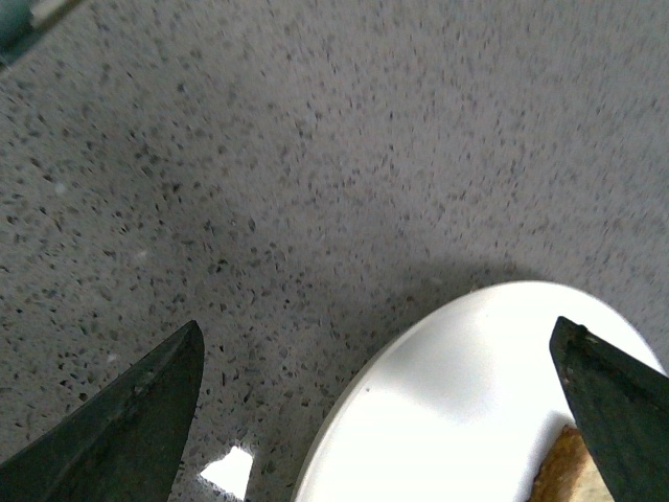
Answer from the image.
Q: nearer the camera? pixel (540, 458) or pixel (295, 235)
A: Pixel (295, 235)
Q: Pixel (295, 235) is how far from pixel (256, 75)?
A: Roughly 5.3 centimeters
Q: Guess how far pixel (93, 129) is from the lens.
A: Roughly 11.5 centimeters
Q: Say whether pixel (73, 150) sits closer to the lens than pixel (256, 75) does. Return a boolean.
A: True
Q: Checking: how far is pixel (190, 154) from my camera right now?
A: Roughly 12.4 centimeters
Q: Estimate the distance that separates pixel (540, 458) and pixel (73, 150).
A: Roughly 18.9 centimeters
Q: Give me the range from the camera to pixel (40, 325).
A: Roughly 10.6 centimeters
